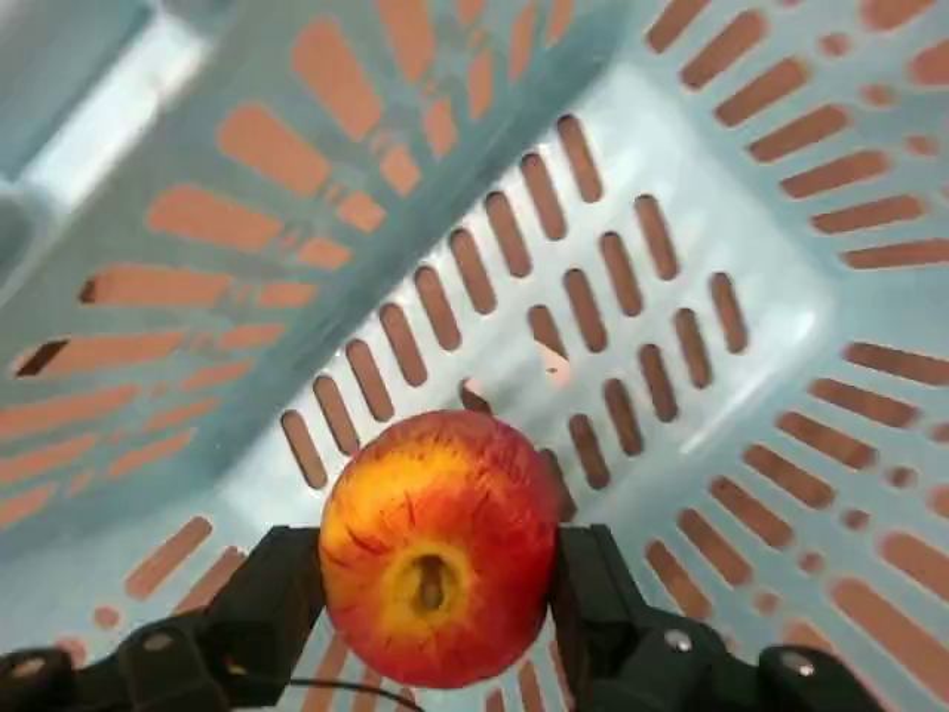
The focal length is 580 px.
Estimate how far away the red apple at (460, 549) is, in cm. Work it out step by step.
Real size: about 5.2 cm
Edges: (319, 549), (555, 549)
Size in pixels = 555 - 319 = 236 px
Distance from the camera = focal length * real size / size in pixels = 580 * 5.2 / 236 = 12.8 cm
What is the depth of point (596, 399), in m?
0.257
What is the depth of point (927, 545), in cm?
15.7
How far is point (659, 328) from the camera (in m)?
0.253
